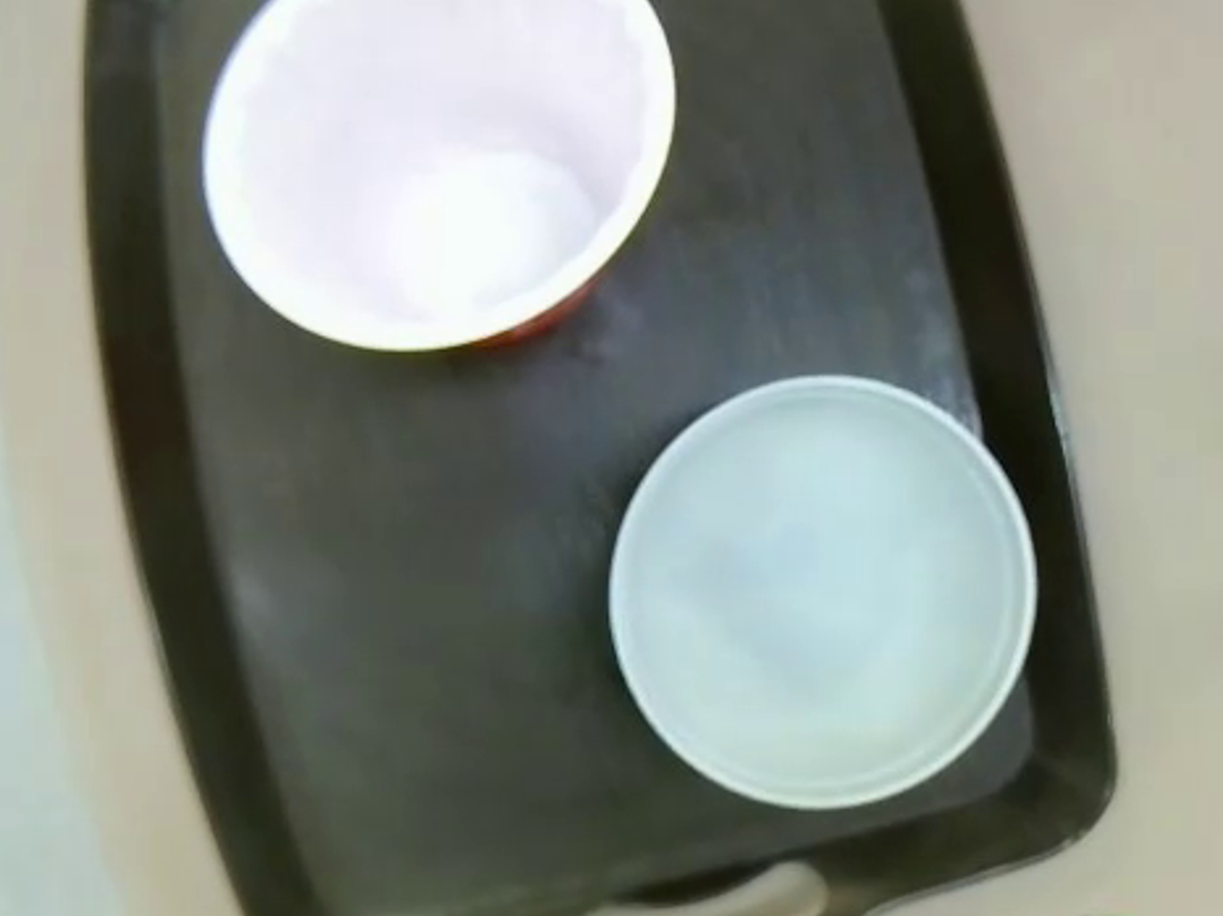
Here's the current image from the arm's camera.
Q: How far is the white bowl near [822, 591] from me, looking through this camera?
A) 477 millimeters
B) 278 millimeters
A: B) 278 millimeters
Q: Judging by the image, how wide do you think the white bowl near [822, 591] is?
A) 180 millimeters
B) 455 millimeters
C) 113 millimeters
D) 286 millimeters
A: C) 113 millimeters
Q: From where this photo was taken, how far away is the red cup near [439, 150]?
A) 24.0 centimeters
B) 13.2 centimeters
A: A) 24.0 centimeters
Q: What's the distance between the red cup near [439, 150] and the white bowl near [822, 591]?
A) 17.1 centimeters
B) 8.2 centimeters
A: A) 17.1 centimeters
